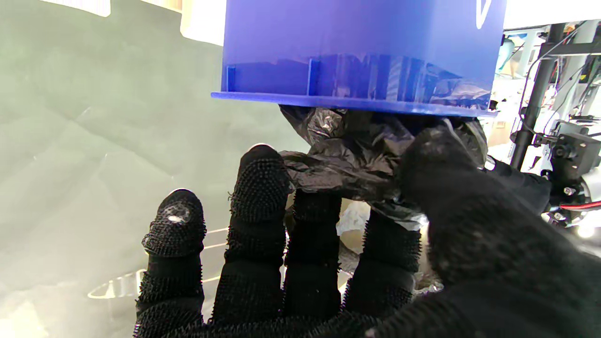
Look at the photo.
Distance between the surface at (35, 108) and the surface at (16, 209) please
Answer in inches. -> 6.3 inches
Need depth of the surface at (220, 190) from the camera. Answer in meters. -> 0.636 meters
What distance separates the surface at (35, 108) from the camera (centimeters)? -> 38.5 centimeters
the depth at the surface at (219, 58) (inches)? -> 22.6 inches
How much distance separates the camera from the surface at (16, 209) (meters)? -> 0.392 meters
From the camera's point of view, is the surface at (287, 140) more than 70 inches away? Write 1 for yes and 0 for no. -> 0
